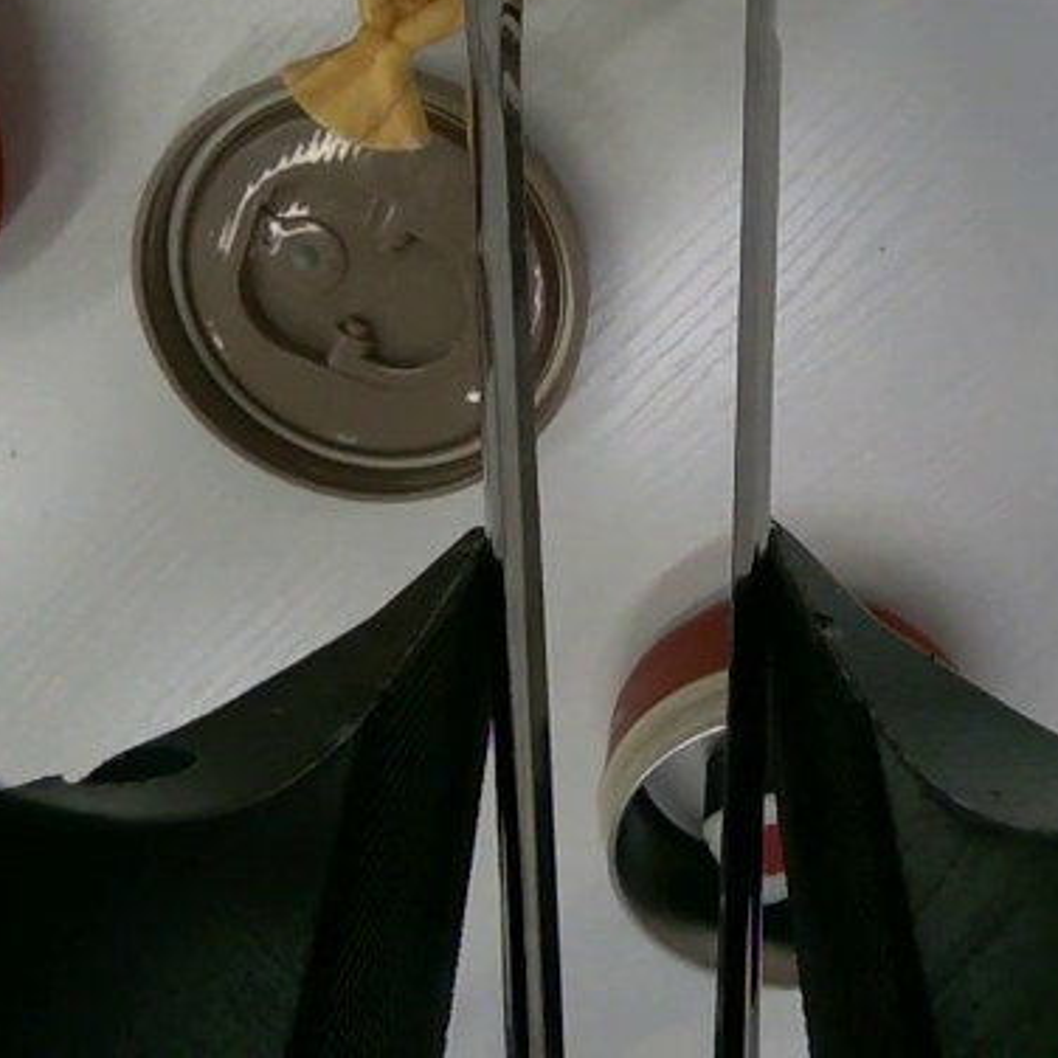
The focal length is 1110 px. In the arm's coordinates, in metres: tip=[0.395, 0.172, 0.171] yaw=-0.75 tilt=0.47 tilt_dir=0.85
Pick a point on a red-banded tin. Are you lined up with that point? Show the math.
Red-banded tin: at (668, 721)
Where the gripper would land: (639, 240)
Gap right in the image ≈ 0.009 m
Gap up in the image ≈ -0.120 m
Image right, in the arm's axes = (cos(yaw), sin(yaw)) = (cos(-0.75), sin(-0.75)) = (0.732, -0.682)
Image up, in the arm's axes = (-sin(yaw), cos(yaw)) = (0.682, 0.732)
Move = gap right * image right + gap up * image up = 0.009 * (0.732, -0.682) + (-0.120) * (0.682, 0.732) = (-0.075, -0.094) m
Target = tip + move = (0.395, 0.172) + (-0.075, -0.094) = (0.320, 0.078) m
Length of the move = sqrt((-0.075)^2 + (-0.094)^2) = 0.120 m
Lined up (within 0.02 m)? 0.120 >= 0.02, so no
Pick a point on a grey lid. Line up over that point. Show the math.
Grey lid: at (330, 299)
Where the gripper would land: (639, 240)
Gap right in the image ≈ -0.083 m
Gap up in the image ≈ -0.017 m
Image right, in the arm's axes = (cos(yaw), sin(yaw)) = (cos(-0.75), sin(-0.75)) = (0.732, -0.682)
Image up, in the arm's axes = (-sin(yaw), cos(yaw)) = (0.682, 0.732)
Move = gap right * image right + gap up * image up = -0.083 * (0.732, -0.682) + (-0.017) * (0.682, 0.732) = (-0.072, 0.044) m
Target = tip + move = (0.395, 0.172) + (-0.072, 0.044) = (0.323, 0.216) m
Length of the move = sqrt((-0.072)^2 + 0.044^2) = 0.084 m
Already lined up (within 0.02 m)? 0.084 >= 0.02, so no
